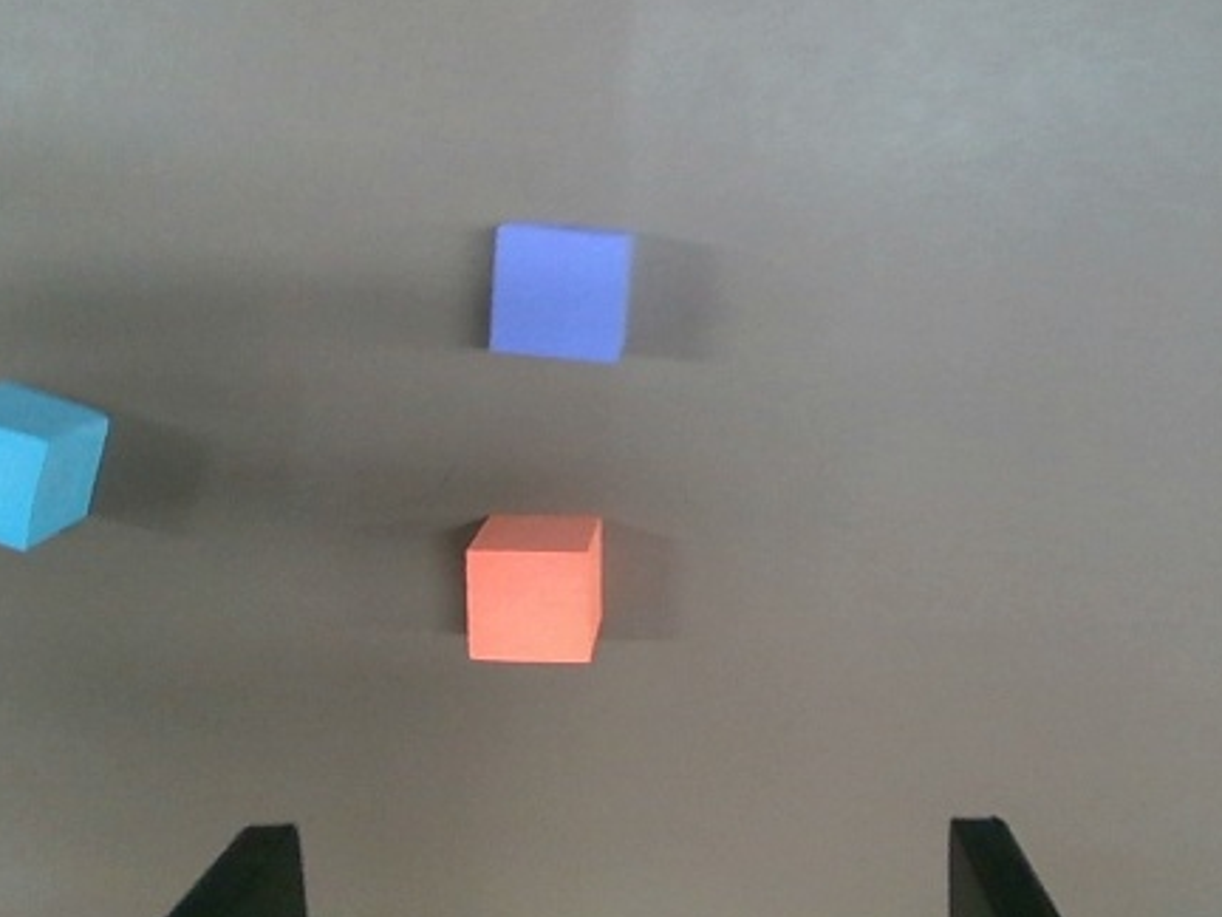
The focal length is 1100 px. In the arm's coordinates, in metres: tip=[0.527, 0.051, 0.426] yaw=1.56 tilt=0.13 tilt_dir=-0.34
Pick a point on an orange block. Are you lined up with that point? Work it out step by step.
Orange block: pixel (533, 564)
Where the gripper would land: (705, 360)
Gap right in the image ≈ -0.088 m
Gap up in the image ≈ -0.095 m
Image right, in the arm's axes = (cos(yaw), sin(yaw)) = (cos(1.56), sin(1.56)) = (0.011, 1.000)
Image up, in the arm's axes = (-sin(yaw), cos(yaw)) = (-1.000, 0.011)
Move = gap right * image right + gap up * image up = -0.088 * (0.011, 1.000) + (-0.095) * (-1.000, 0.011) = (0.094, -0.089) m
Goal = tip + move = (0.527, 0.051) + (0.094, -0.089) = (0.621, -0.038) m
Distance to move = sqrt(0.094^2 + (-0.089)^2) = 0.129 m
Lined up (within 0.02 m)? 0.129 >= 0.02, so no
